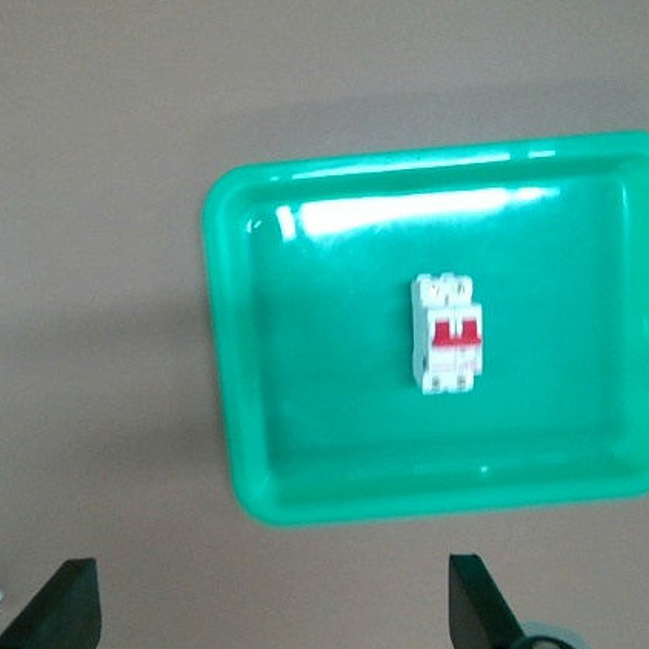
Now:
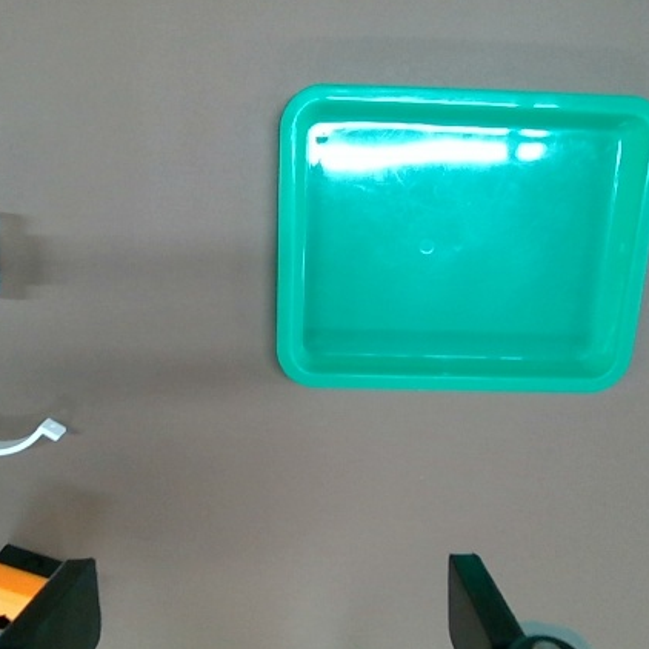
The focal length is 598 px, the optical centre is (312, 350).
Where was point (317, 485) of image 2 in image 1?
[309, 637]
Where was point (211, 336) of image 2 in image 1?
[158, 471]
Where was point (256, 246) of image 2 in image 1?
[197, 361]
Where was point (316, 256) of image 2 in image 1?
[270, 364]
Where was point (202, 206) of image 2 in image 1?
[128, 322]
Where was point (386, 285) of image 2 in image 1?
[361, 389]
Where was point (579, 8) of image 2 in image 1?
[548, 37]
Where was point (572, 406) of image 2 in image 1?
[614, 510]
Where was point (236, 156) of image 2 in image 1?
[160, 259]
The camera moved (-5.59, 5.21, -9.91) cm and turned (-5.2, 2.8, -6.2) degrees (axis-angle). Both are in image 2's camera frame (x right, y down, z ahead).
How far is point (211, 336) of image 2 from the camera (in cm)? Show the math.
Match in image 1: (158, 471)
Lens distortion: small
Corrected for the turn = (158, 471) rotated by (5.2, -2.8, 6.2) degrees = (119, 398)
Shift in x = 119 - 211 = -92 px
Pixels from centre = 119 - 312 = -193 px
Depth = (focal length * move right - pixels from centre * move ahead) / shift = (598 * (-5.59) - (-193) * (-9.91)) / (-92) = (-3342.82 - 1912.63) / (-92) = -5255.45 / (-92) = 57.1 cm
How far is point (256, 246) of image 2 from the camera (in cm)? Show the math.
Match in image 1: (197, 361)
Lens distortion: small
Corrected for the turn = (197, 361) rotated by (5.2, -2.8, 6.2) degrees = (168, 292)
Shift in x = 168 - 256 = -88 px
Pixels from centre = 168 - 312 = -144 px
Depth = (focal length * move right - pixels from centre * move ahead) / shift = (598 * (-5.59) - (-144) * (-9.91)) / (-88) = (-3342.82 - 1427.04) / (-88) = -4769.86 / (-88) = 54.2 cm
